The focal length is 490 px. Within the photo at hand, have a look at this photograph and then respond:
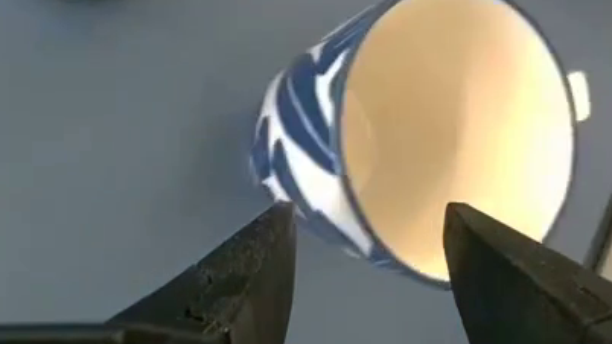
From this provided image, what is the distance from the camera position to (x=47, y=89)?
0.188m

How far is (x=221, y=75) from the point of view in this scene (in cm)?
21.4

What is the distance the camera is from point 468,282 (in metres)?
0.093

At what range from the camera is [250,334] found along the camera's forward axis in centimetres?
6.9

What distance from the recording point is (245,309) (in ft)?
0.216

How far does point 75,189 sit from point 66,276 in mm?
33

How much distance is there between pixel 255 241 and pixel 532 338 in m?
0.045

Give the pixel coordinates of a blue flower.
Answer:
(430, 133)

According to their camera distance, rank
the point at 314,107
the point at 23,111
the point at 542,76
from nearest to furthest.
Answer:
the point at 314,107 < the point at 542,76 < the point at 23,111

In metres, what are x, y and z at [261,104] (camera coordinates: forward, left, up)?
(0.221, 0.020, 0.031)

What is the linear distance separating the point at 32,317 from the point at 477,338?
16.6 cm

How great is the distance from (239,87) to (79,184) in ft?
0.247

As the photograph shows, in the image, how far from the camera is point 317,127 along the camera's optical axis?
0.424 feet

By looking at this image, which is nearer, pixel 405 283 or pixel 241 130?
pixel 241 130

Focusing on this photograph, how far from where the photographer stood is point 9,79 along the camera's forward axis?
0.183 m

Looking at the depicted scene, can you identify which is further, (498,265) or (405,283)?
(405,283)

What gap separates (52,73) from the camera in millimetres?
188

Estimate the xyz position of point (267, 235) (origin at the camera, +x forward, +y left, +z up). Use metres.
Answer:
(0.087, 0.007, -0.011)
